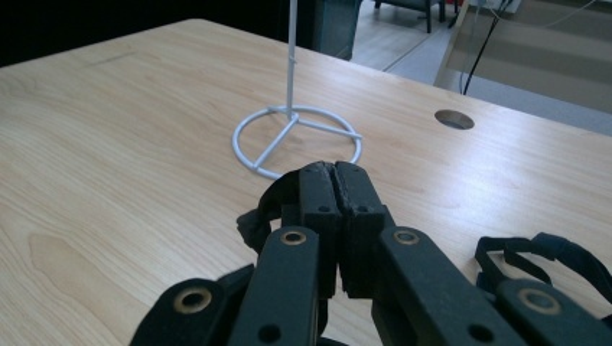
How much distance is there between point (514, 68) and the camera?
1294 mm

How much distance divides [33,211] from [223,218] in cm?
14.7

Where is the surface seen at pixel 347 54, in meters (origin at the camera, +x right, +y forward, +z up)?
(0.283, 2.123, 0.805)

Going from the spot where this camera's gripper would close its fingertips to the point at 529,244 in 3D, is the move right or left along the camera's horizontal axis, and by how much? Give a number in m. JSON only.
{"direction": "right", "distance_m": 0.157}

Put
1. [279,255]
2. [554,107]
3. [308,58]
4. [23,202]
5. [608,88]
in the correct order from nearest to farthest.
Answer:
[279,255]
[23,202]
[308,58]
[608,88]
[554,107]

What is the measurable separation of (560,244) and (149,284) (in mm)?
288

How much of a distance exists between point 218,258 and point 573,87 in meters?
1.562

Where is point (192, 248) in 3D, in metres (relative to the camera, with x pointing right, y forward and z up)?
(-0.083, 0.230, -0.056)

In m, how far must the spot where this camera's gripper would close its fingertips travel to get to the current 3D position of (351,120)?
0.284

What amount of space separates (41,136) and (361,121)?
0.345 meters

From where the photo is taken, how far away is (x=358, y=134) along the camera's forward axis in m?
0.344

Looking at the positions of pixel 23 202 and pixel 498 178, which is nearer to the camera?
pixel 23 202

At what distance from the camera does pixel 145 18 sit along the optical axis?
1.223 metres

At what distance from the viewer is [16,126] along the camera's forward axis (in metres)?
0.328

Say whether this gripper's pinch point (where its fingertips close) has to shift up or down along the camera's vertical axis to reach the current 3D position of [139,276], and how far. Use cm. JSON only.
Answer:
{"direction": "down", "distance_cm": 6.3}

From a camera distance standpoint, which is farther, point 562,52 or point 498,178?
point 562,52

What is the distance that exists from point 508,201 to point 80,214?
14.64 inches

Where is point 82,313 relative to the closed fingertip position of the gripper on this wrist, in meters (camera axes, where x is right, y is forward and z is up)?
(-0.144, 0.076, -0.079)

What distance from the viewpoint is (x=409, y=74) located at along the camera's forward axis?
7.128 feet

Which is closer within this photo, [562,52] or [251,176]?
[251,176]

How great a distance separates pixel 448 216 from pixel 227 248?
18.7cm

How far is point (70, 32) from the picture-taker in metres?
1.017

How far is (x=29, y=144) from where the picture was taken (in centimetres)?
30.6

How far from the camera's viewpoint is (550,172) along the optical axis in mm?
333

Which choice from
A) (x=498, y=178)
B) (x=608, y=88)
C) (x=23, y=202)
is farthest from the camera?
(x=608, y=88)

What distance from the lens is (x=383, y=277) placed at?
0.074m

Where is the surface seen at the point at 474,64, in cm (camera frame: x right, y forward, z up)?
(73.5, 135.8, 47.3)
